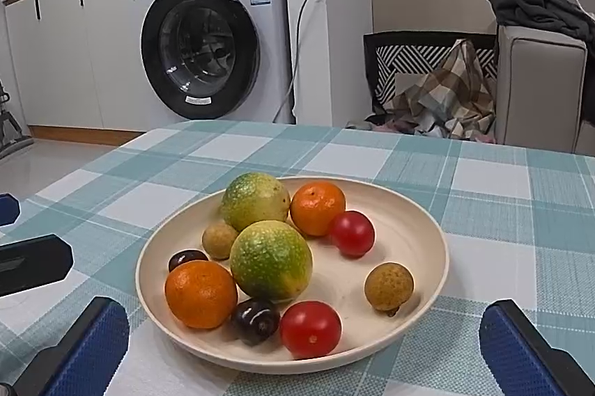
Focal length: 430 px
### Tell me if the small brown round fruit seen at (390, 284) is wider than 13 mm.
Yes.

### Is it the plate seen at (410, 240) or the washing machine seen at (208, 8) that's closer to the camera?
The plate is in front.

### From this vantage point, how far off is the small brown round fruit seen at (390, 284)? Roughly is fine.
I'd say 227 mm.

